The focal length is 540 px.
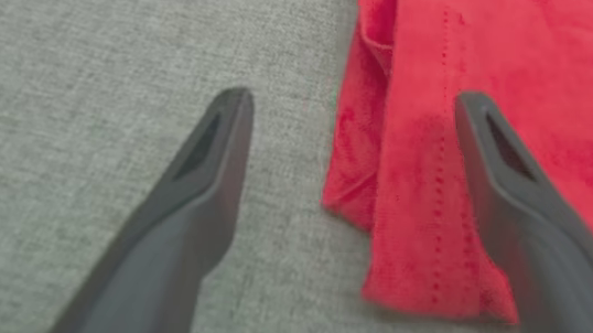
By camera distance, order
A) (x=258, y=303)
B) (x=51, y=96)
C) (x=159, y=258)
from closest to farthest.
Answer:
(x=159, y=258), (x=258, y=303), (x=51, y=96)

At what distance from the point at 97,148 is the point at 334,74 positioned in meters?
0.06

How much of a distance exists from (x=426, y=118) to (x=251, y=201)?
0.04 m

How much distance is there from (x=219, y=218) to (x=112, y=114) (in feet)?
0.19

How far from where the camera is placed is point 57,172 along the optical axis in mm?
124

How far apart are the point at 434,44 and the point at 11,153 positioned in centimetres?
10.0

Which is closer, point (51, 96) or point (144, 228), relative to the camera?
point (144, 228)

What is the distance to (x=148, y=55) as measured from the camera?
0.14m

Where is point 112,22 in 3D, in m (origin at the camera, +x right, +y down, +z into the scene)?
(-0.049, -0.039, 0.147)

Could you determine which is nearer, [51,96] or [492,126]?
[492,126]

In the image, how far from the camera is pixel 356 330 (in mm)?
110

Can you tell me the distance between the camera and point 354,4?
15.6 cm

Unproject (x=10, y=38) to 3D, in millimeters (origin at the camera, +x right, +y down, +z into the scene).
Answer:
(-72, -33, 142)

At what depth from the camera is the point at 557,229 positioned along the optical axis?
71 mm

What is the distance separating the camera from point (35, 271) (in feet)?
0.37

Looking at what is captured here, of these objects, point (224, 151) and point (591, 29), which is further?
point (591, 29)

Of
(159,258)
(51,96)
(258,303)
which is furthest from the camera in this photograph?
(51,96)

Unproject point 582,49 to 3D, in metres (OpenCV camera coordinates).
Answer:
(0.079, -0.032, 0.138)

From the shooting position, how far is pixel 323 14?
6.03 inches

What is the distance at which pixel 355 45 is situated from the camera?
0.15 metres

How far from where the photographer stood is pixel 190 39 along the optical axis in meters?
0.14

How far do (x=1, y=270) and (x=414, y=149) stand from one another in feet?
0.28
